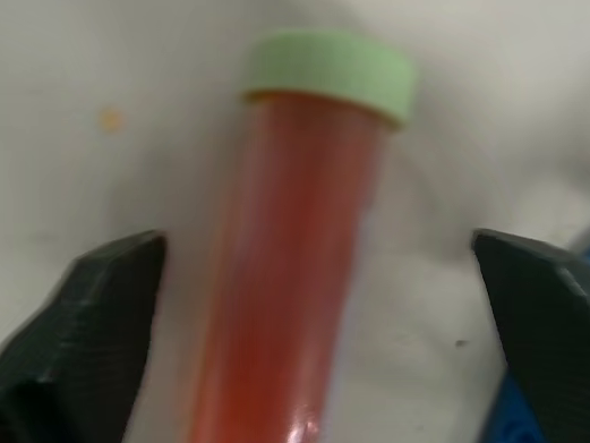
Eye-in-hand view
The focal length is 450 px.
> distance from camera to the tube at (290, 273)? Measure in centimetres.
8.8cm
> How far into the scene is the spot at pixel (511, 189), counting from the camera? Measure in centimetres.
11.1cm
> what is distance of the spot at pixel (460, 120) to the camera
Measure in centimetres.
11.0cm
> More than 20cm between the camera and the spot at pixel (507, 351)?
no
